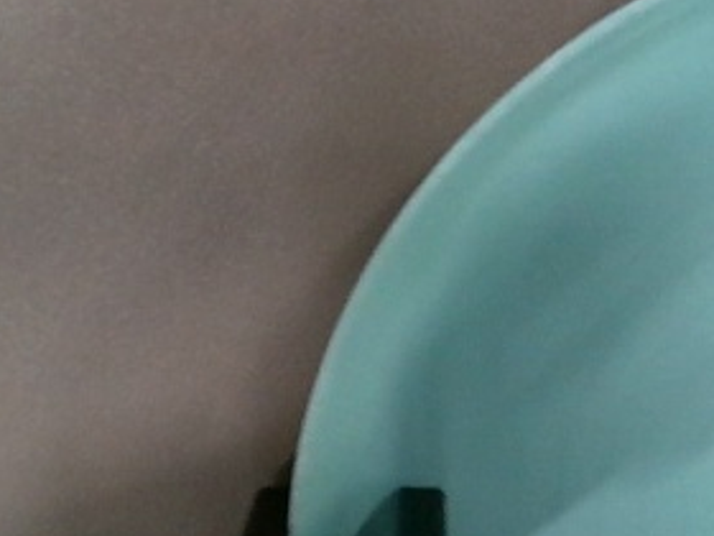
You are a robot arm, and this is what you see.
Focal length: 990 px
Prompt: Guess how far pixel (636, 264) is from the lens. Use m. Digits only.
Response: 0.14

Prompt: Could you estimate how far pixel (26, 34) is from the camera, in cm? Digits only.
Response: 14

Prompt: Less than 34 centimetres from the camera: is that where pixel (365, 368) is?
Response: yes

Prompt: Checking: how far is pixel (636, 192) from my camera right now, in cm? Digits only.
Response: 14

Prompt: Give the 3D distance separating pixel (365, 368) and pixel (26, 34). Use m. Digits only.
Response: 0.07

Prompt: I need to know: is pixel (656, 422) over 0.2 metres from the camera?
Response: no

